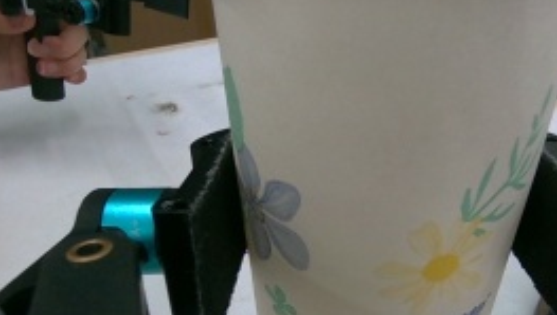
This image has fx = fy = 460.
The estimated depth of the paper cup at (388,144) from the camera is 63 millimeters.
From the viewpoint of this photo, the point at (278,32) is 63 millimeters away.
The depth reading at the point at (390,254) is 72 millimeters.
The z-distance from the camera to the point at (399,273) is 73 millimeters.
